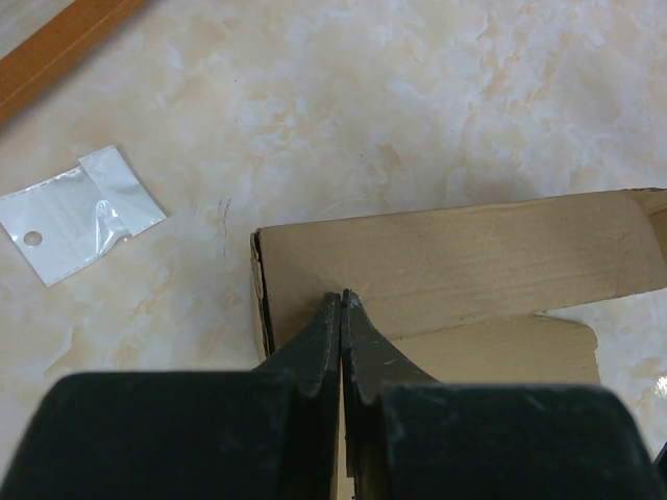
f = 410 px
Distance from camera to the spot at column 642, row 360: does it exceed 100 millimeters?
yep
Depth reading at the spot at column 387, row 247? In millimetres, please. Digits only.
161
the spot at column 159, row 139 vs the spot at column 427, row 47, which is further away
spot at column 427, row 47
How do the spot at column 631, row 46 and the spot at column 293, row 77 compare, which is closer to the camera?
spot at column 293, row 77
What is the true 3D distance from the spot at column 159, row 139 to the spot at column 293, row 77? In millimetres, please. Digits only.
93
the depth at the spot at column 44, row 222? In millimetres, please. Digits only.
210
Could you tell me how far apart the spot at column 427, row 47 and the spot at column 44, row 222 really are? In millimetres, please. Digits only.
268
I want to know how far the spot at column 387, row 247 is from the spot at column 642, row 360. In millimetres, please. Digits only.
250
